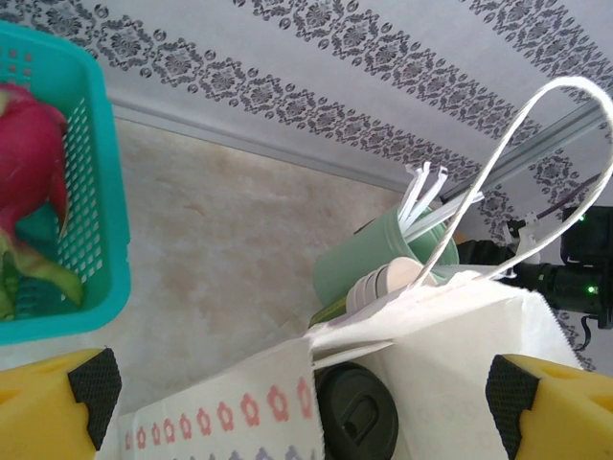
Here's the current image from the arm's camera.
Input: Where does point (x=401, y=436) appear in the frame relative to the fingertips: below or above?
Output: below
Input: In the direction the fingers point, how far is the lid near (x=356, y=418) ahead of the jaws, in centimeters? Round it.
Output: 14 centimeters
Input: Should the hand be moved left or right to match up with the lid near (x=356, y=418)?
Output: right
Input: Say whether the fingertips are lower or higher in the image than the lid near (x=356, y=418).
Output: higher
